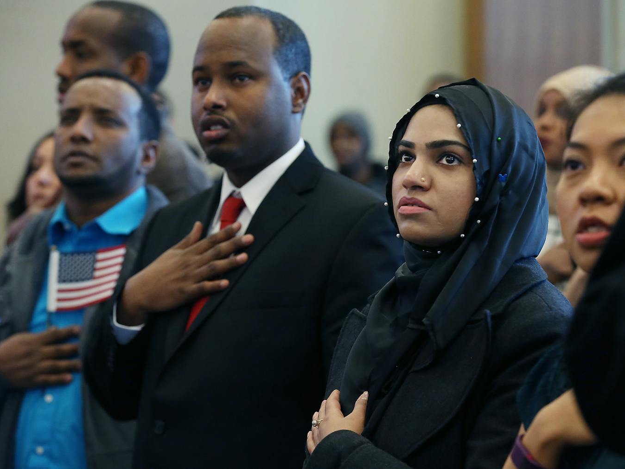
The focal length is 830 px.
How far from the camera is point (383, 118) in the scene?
6826mm

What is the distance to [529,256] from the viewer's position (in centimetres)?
163

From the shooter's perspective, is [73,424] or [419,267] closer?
[419,267]

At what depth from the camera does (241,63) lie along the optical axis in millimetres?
2335

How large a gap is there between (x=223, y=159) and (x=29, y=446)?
46.0 inches

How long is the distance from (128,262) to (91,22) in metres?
1.33

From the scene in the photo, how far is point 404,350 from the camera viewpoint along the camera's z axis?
5.15 feet

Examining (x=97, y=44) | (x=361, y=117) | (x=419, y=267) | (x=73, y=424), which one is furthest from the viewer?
(x=361, y=117)

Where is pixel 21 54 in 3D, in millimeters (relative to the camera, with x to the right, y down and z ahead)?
(-2307, -1423, 6549)

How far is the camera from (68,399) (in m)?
2.70

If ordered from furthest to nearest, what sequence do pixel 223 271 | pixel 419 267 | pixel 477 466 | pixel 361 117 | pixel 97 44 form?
pixel 361 117 → pixel 97 44 → pixel 223 271 → pixel 419 267 → pixel 477 466

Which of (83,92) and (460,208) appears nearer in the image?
(460,208)

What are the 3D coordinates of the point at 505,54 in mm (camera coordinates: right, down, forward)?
(1529, -1428, 6531)

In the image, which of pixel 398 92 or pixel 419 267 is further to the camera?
pixel 398 92

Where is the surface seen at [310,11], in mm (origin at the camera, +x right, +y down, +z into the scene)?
(-16, -1750, 6477)

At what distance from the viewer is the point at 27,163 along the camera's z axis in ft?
14.6

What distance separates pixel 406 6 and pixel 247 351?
5317mm

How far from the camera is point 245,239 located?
218 cm

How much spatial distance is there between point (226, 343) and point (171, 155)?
143 centimetres

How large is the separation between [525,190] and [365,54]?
17.4 feet

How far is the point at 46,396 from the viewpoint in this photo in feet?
8.96

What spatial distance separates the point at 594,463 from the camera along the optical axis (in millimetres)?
1130

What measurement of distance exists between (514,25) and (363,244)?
16.2 feet
